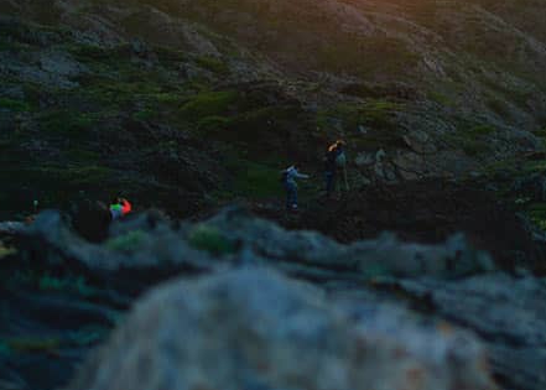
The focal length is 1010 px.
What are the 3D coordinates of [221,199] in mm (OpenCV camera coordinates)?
(-2469, 210, 49462)

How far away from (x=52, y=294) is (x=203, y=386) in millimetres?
10789

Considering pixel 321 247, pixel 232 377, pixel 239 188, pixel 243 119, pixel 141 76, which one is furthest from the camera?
pixel 141 76

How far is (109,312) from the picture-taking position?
17.3m

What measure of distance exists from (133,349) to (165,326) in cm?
35

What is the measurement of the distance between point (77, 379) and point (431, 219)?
23.6 m

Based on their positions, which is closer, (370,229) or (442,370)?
(442,370)

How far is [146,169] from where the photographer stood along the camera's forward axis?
51.6 meters

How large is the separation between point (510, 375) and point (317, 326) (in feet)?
24.4

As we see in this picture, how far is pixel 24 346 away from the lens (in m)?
16.1

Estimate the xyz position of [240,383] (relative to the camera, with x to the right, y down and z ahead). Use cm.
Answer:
(-23, 142, 788)

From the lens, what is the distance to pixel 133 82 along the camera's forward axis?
7614 centimetres

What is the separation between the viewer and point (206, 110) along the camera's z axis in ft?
213

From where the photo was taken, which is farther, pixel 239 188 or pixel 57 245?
pixel 239 188

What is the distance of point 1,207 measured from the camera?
45681 mm

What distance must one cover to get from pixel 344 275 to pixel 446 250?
1.92 metres

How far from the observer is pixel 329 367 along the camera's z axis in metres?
8.11

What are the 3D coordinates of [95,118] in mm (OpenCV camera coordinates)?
(-10142, -4478, 59340)

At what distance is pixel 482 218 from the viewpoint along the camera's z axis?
108 feet

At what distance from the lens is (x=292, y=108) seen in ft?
207

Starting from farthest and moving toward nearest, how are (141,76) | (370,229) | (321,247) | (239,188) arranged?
(141,76)
(239,188)
(370,229)
(321,247)

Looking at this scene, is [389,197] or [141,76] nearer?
[389,197]

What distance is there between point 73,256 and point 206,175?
111ft
